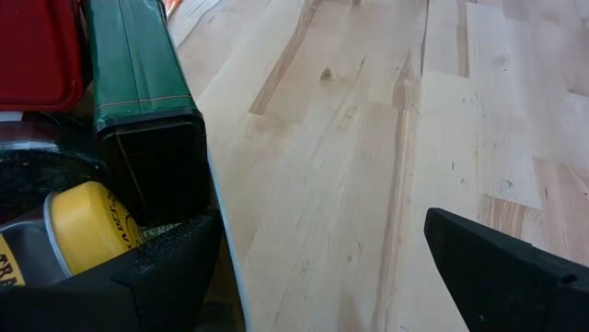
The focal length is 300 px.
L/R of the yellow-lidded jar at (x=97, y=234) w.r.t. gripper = left
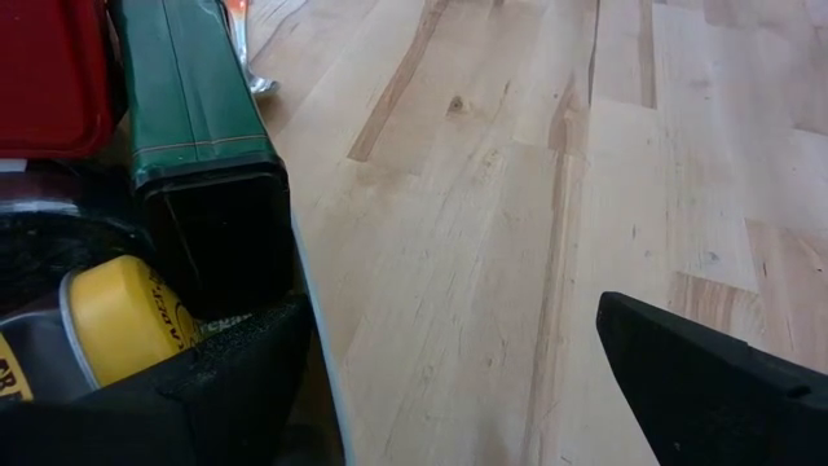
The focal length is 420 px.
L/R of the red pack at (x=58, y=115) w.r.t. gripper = left
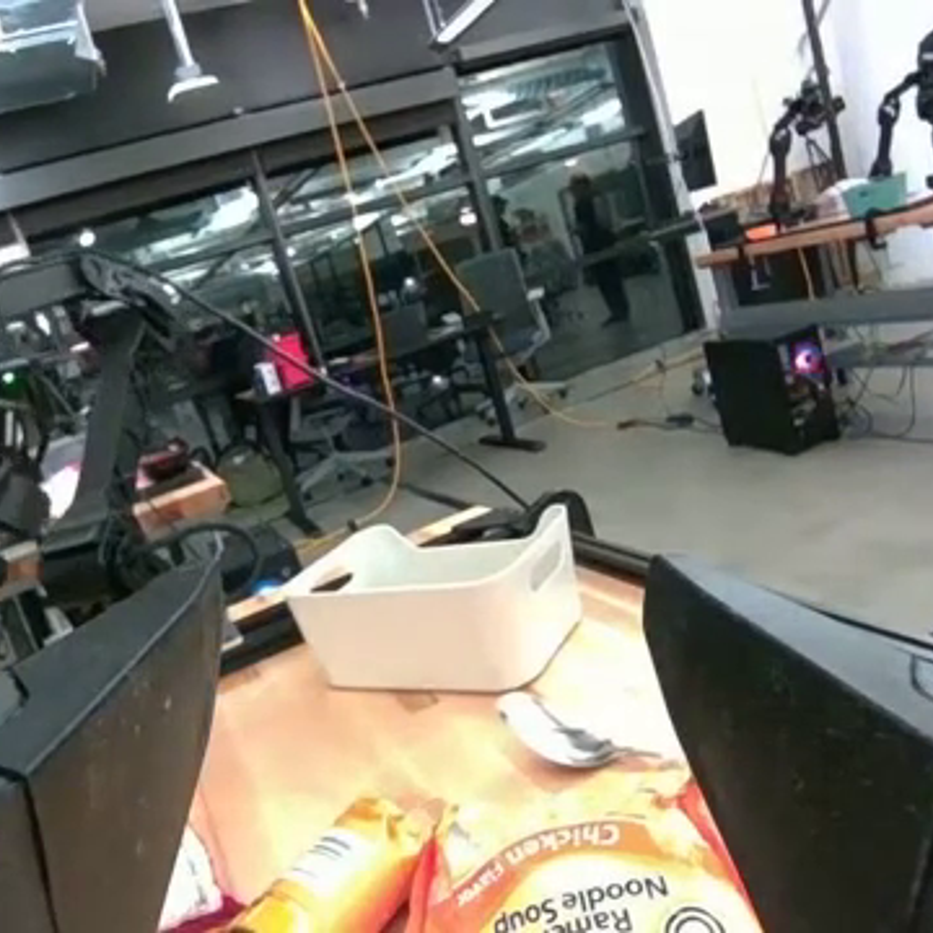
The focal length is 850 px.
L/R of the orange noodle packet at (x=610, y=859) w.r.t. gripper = right
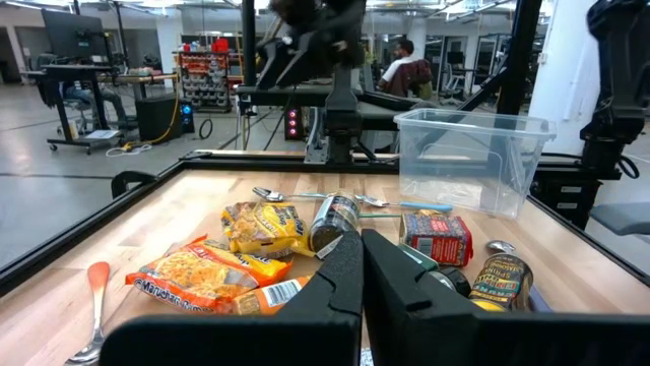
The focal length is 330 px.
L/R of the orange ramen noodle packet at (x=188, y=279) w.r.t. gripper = left
